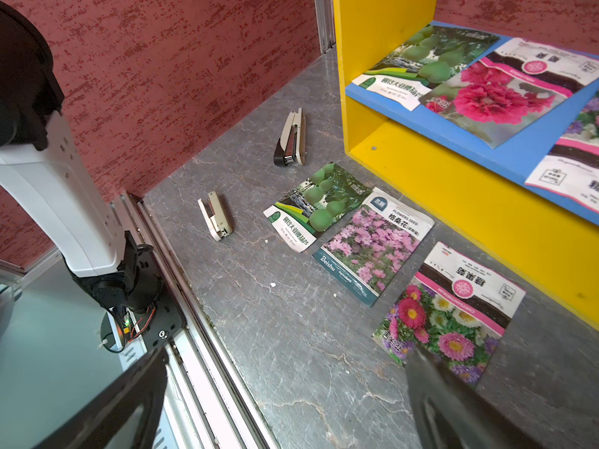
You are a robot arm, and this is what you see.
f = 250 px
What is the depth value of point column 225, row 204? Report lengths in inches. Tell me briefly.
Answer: Maybe 20.7 inches.
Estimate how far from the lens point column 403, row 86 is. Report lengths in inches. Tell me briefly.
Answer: Looks like 14.4 inches.
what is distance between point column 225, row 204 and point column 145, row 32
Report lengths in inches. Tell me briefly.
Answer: approx 14.3 inches
